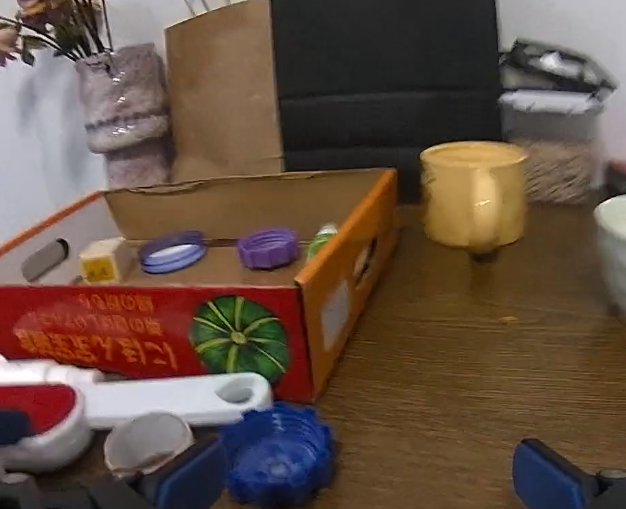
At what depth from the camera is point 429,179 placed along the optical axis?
0.43m

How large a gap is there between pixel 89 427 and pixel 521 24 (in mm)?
601

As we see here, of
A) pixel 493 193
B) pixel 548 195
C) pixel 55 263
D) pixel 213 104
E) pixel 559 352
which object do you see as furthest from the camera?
pixel 213 104

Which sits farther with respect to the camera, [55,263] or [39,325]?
[55,263]

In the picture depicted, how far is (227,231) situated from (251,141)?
0.19m

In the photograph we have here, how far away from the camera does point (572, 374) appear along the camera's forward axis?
0.816ft

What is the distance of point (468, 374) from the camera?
10.43 inches

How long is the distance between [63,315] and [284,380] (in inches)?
6.05

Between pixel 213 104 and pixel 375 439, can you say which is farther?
pixel 213 104

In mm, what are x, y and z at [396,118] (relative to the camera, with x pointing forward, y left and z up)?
(534, -87, 149)

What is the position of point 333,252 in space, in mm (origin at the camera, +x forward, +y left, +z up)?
(271, -11, 1)

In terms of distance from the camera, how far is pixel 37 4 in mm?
545

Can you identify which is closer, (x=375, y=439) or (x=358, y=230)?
(x=375, y=439)

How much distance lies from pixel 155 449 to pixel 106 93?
58.5 centimetres

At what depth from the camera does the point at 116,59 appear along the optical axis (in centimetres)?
64.3

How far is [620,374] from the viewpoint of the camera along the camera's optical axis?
240 mm

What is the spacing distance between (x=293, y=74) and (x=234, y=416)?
0.43 m

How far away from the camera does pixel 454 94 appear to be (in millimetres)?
499

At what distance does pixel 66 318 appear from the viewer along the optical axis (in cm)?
29.7

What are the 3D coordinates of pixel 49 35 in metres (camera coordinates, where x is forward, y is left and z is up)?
(0.659, 0.412, 0.349)

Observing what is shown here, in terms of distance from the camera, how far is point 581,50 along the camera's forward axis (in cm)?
52.1

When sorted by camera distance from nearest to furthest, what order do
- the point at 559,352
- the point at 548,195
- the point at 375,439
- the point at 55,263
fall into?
the point at 375,439, the point at 559,352, the point at 55,263, the point at 548,195

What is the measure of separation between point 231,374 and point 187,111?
0.53 meters
